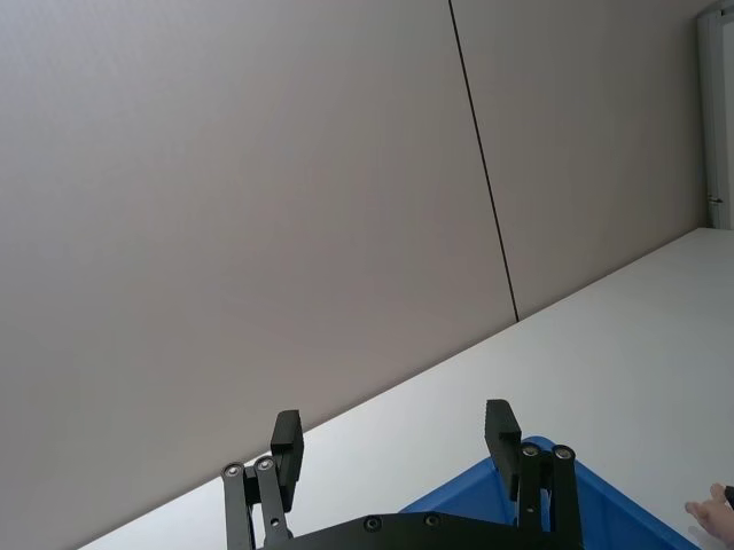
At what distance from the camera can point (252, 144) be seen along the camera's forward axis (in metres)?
0.50

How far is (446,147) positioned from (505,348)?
0.936ft

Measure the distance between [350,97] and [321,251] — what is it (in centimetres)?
18.5

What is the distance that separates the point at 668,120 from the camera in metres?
0.73

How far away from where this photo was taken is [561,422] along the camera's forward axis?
0.47 meters

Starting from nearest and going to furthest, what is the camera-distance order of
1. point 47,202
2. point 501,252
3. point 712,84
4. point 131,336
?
1. point 47,202
2. point 131,336
3. point 501,252
4. point 712,84

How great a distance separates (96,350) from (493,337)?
0.51 m

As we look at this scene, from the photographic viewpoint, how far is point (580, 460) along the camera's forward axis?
16.33 inches

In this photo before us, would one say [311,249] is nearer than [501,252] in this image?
Yes

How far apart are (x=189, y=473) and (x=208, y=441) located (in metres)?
0.04

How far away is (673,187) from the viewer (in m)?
0.76

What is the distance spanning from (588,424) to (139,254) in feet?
1.62

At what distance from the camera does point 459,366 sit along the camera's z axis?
618mm

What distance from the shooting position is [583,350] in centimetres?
56.9

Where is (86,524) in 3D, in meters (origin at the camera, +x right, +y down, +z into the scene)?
(-0.316, 0.286, 0.501)

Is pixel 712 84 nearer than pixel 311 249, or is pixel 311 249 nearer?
pixel 311 249

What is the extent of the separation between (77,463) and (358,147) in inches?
18.64

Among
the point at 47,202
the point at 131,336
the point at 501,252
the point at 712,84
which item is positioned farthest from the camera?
the point at 712,84

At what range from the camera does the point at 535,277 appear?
2.250 feet

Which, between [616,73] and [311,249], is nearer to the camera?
[311,249]

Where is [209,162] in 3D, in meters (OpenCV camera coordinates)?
(-0.172, -0.115, 0.485)

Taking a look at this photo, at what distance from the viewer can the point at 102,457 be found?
495 mm

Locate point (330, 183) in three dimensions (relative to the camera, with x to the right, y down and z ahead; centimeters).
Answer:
(-4.6, -10.1, 54.0)
